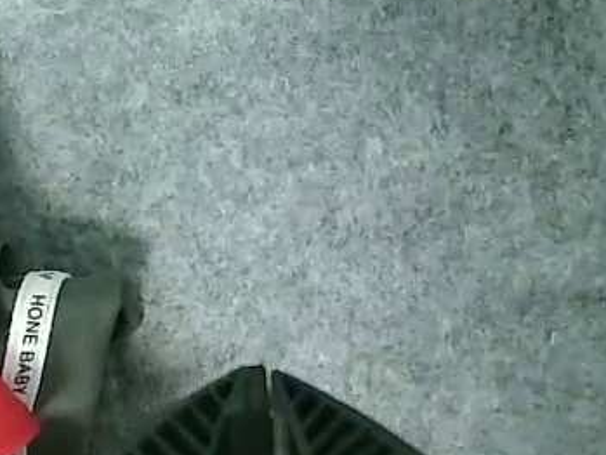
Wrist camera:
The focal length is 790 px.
| pixel [280, 169] depth (from camera) (inches) | 8.1 |
| pixel [372, 9] depth (from camera) (inches) | 7.5 |
| pixel [400, 426] depth (from camera) (inches) | 9.3 |
